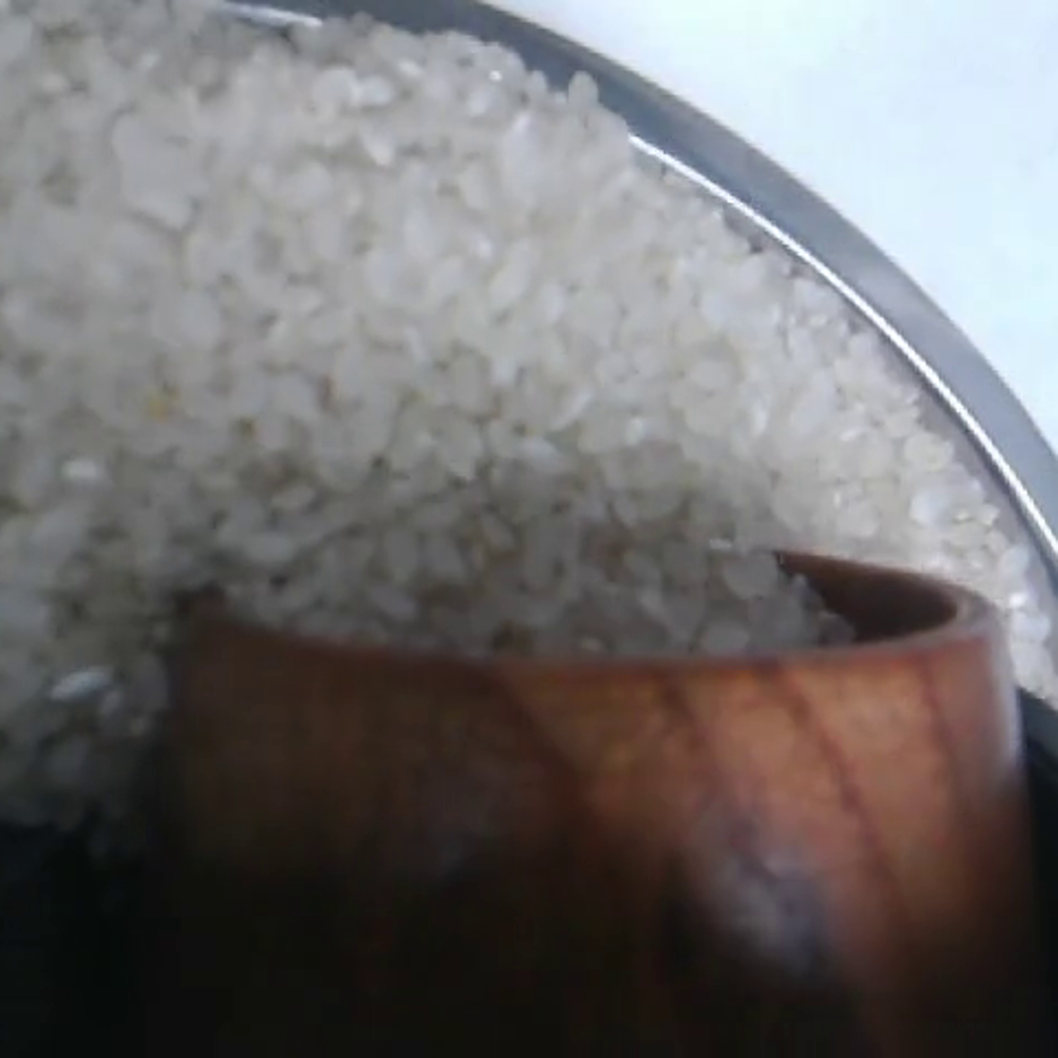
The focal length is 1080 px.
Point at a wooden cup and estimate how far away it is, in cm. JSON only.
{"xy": [424, 854], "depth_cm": 6.8}
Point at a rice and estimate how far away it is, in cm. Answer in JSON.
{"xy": [336, 325], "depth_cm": 9.3}
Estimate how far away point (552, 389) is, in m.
0.101
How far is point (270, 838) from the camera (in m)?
0.072
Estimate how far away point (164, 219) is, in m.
0.088
